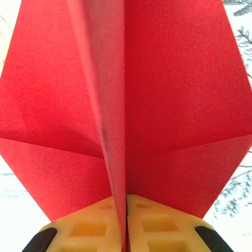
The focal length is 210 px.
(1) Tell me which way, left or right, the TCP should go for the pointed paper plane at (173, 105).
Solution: right
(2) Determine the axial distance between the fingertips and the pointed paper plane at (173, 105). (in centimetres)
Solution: 1.0 centimetres
